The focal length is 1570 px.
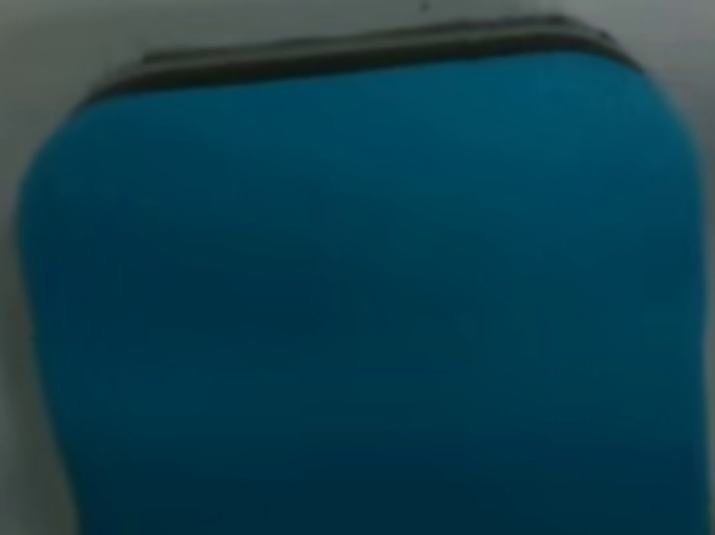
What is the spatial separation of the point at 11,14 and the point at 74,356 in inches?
1.26

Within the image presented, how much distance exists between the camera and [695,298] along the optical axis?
0.126 m

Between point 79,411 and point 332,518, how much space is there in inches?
0.91

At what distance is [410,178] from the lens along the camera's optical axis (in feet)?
0.407

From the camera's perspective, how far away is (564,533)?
132 millimetres

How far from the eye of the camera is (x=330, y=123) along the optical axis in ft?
0.403

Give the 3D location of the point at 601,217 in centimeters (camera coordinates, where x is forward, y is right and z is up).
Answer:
(12.4, 1.9, 0.4)

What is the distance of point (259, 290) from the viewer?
0.127 m

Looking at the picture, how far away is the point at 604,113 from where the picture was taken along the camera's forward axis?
0.400 ft

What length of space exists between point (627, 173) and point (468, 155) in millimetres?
12

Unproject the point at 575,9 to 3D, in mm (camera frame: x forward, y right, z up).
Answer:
(137, 19, 22)

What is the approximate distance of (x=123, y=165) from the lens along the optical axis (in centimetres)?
12.4

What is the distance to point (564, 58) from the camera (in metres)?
0.121

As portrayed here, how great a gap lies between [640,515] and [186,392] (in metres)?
0.039

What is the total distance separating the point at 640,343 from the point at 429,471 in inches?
0.80

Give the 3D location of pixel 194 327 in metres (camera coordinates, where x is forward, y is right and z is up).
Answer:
(0.128, -0.013, -0.005)

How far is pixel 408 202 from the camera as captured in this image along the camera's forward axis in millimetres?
125

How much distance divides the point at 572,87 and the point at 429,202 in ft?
0.046
